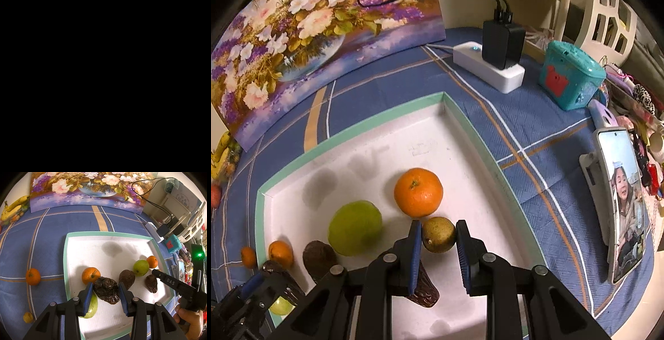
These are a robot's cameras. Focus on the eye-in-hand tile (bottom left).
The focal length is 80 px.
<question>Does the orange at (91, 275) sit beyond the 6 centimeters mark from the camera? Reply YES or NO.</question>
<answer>YES</answer>
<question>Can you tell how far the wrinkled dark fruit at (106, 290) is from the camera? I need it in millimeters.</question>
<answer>103 millimeters</answer>
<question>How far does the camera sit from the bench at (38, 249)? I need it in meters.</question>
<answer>0.145 meters</answer>
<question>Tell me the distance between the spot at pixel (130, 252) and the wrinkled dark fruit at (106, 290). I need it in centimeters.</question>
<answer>15.4 centimeters</answer>
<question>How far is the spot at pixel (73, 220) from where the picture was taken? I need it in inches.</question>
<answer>8.2 inches</answer>
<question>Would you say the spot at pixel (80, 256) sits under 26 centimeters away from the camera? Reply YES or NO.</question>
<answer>YES</answer>
